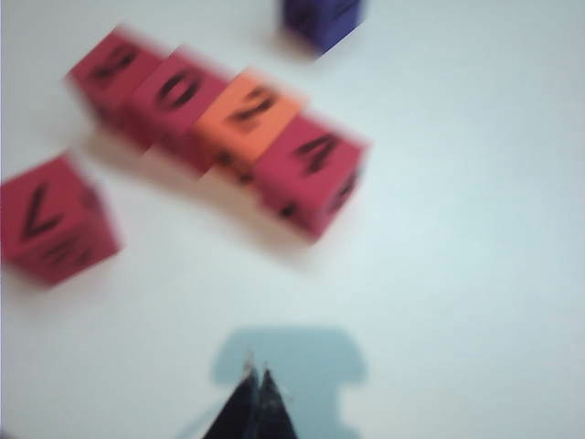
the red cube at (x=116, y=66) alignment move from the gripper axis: Left: 118 mm and up: 22 mm.
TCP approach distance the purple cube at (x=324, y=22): 286 mm.
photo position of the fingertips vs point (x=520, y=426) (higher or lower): Higher.
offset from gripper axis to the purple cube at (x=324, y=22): Right: 23 mm and up: 43 mm.
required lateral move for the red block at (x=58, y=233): Left.
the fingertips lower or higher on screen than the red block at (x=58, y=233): Lower.
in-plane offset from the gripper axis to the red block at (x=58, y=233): Left: 129 mm and down: 49 mm.
